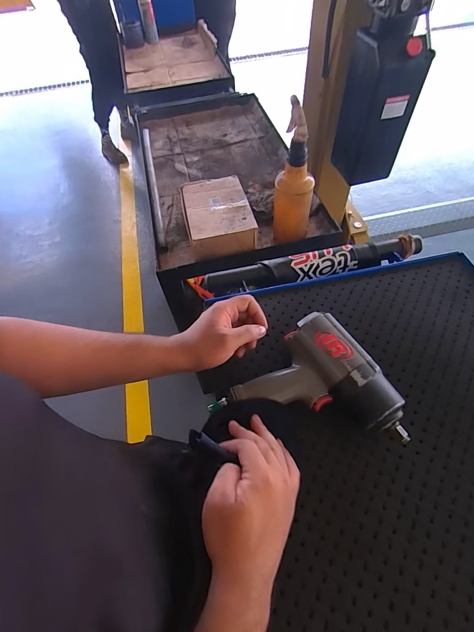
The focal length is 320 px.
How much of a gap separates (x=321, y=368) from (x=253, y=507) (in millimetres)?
185

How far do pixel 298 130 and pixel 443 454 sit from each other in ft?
1.890

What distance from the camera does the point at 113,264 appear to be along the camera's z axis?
78.99 inches

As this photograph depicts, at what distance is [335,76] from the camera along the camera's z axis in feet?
3.718

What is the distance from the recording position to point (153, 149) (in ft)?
3.614

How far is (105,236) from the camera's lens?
214.1cm

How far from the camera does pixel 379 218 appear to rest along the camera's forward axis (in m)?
2.032

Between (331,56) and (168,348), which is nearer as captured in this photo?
(168,348)

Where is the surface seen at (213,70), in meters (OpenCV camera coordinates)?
(-0.104, -1.098, 1.435)

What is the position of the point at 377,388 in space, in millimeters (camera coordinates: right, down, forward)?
(164, 85, 373)

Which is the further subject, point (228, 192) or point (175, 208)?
point (175, 208)

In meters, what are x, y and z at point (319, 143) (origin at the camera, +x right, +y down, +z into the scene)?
(0.345, -0.720, 1.342)

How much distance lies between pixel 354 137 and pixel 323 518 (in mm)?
1181

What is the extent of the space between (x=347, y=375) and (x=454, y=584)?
22.5cm

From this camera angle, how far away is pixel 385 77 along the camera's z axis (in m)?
0.918

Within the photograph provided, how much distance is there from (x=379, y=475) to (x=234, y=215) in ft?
1.989

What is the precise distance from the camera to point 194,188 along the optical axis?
853 millimetres

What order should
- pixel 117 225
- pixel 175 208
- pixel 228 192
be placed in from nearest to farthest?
pixel 228 192, pixel 175 208, pixel 117 225

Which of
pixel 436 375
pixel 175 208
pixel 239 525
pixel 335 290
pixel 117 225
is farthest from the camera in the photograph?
pixel 117 225

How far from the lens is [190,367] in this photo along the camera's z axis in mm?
402

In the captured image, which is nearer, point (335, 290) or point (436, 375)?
point (436, 375)

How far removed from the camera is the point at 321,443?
39.7cm
